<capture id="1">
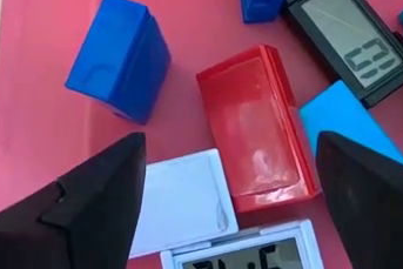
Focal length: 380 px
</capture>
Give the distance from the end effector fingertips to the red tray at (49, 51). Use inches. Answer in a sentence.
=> The fingertips are 4.9 inches from the red tray at (49, 51).
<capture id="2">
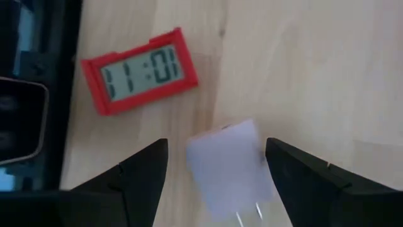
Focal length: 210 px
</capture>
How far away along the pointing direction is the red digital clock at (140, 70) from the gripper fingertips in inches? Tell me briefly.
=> Close to 1.1 inches.
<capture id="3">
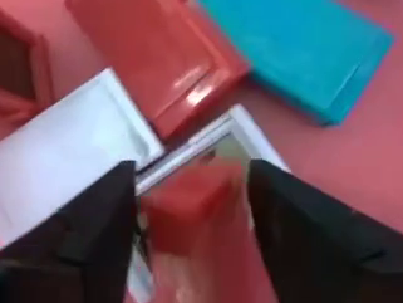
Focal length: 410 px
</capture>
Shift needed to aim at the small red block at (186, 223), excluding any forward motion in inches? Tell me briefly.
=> 0.2 inches left and 0.2 inches down, roughly.
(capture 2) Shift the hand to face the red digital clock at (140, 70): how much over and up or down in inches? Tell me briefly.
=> 1.8 inches left and 1.4 inches up, then it's aligned.
